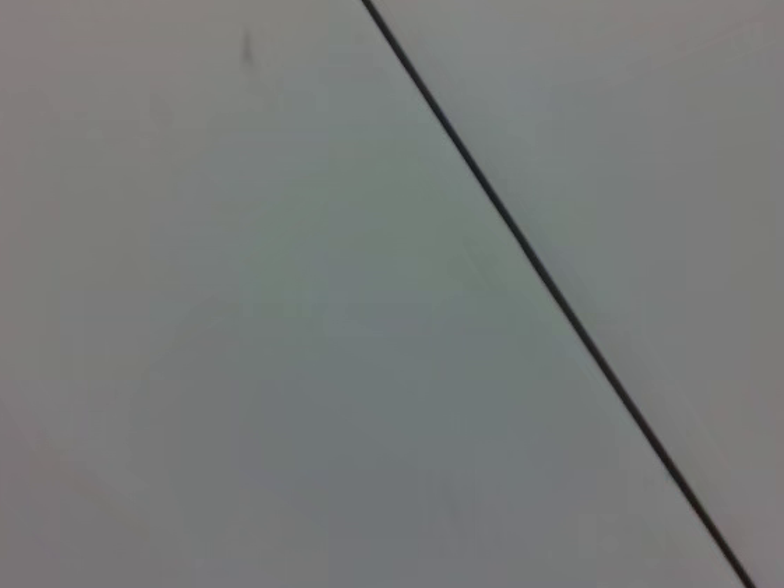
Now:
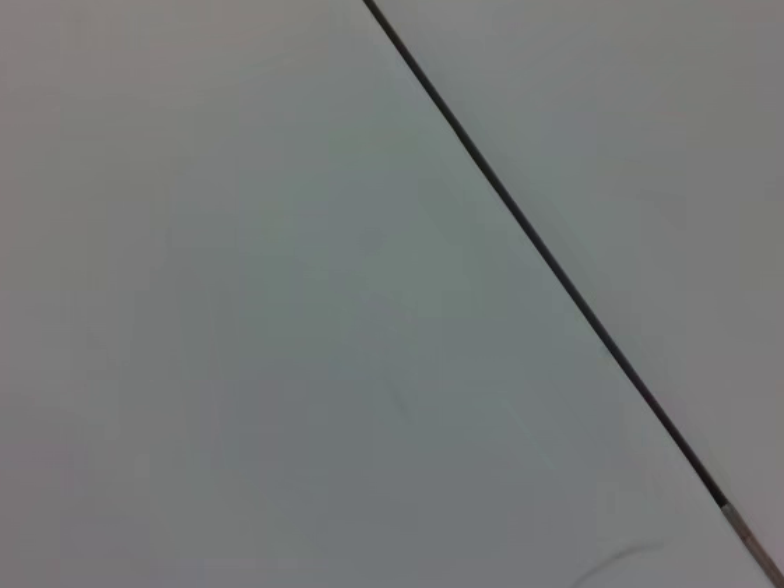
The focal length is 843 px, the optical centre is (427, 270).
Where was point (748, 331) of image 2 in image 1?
out of view
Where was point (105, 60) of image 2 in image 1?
[185, 160]
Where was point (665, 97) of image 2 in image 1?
[733, 221]
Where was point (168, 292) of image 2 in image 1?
[230, 388]
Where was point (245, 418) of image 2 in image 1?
[298, 520]
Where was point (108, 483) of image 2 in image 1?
[160, 577]
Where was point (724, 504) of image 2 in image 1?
out of view
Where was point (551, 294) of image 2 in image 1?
[611, 413]
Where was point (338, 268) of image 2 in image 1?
[398, 374]
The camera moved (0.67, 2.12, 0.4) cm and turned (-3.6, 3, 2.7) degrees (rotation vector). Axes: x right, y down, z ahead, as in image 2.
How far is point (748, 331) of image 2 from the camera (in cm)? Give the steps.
Match in image 1: out of view, so can't triangulate
Depth by eye: about 29.9 cm
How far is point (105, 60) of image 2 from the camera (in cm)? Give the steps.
Match in image 1: (185, 160)
Lens distortion: small
With the camera's turn undone = (185, 160) rotated by (3.6, -3, -2.7) degrees = (127, 116)
Parallax in y = 116 - 60 = 56 px
Pixels from centre = 116 - 270 = -154 px
Depth = (focal length * move down - pixels from centre * move ahead) / parallax = (843 * 2.12 - (-154) * 0.4) / 56 = (1787.16 - (-61.6)) / 56 = 1848.76 / 56 = 33.0 cm
